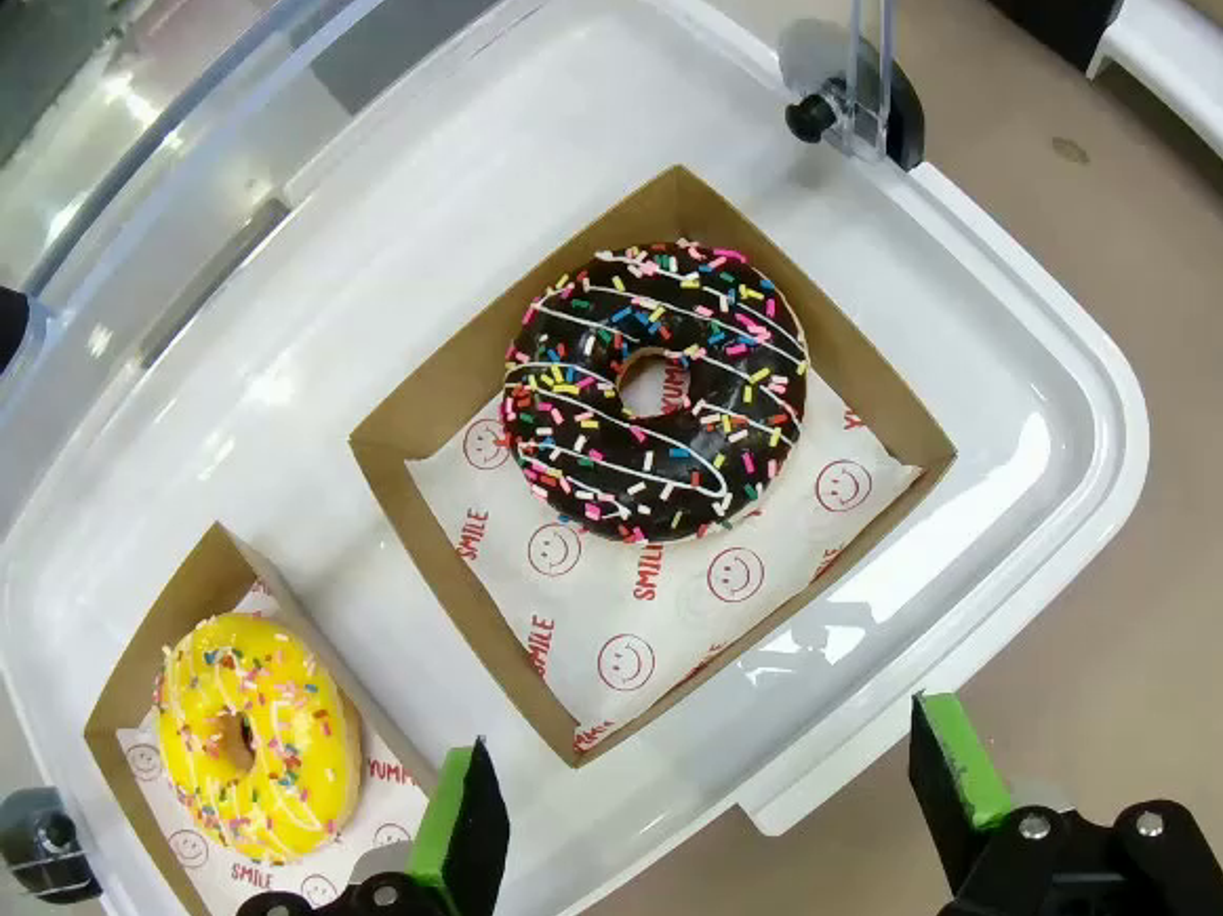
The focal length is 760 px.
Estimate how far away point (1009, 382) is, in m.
0.23
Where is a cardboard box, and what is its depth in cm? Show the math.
Location: (455, 382)
Endpoints: (449, 612), (831, 306)
Size in pixels = sqrt((831 - 449)^2 + (612 - 306)^2) = 489 px
Real size ≈ 14.8 cm
Depth = focal length * real size / size in pixels = 760 * 14.8 / 489 = 23.0 cm
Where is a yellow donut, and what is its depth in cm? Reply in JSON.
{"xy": [259, 729], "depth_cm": 22.1}
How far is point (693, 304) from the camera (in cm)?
21.4
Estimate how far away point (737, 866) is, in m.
0.23
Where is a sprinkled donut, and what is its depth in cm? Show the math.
Location: (666, 476)
Endpoints: (637, 543), (670, 243)
Size in pixels = sqrt((670 - 637)^2 + (543 - 243)^2) = 302 px
Real size ≈ 8.9 cm
Depth = focal length * real size / size in pixels = 760 * 8.9 / 302 = 22.4 cm
